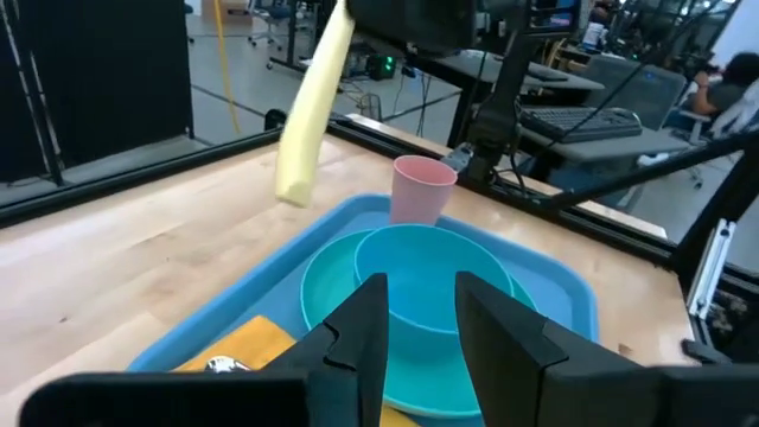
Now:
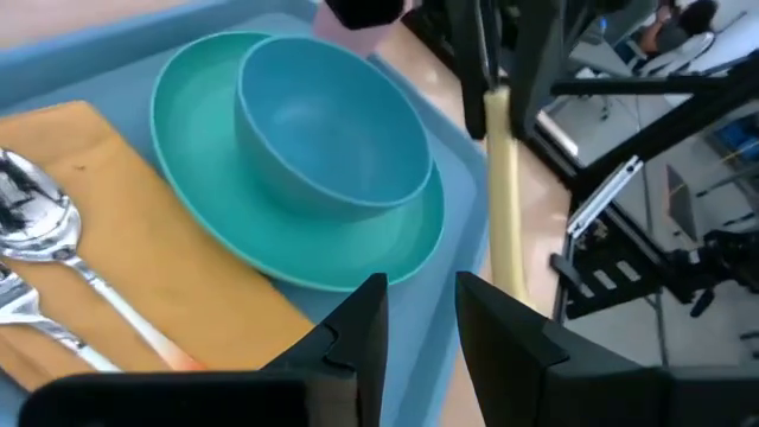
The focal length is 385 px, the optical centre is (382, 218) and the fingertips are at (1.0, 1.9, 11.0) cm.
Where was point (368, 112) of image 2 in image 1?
[448, 261]
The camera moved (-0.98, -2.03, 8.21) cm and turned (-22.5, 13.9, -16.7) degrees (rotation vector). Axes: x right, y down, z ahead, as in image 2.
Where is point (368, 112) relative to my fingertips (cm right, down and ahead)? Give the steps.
Match in image 1: (448, 261)
Lens distortion: small
Without the rotation = (448, 261) rotated by (22.5, -13.9, 16.7) degrees = (362, 112)
Shift in x = 362 - 368 = -6 px, too small to triangulate
Estimated depth ≈ 33.8 cm
Right of the camera = (x - centre x) · depth / focal length = (368 - 382) · 33.8 / 385 = -1.2 cm
Down from the camera = (y - centre y) · depth / focal length = (112 - 218) · 33.8 / 385 = -9.3 cm
Offset = (right, down, depth) - fingertips = (-1.2, -9.3, 33.8) - (1.0, 1.9, 11.0) = (-2.2, -11.2, 22.8) cm
Is that point where the fingertips would close? no
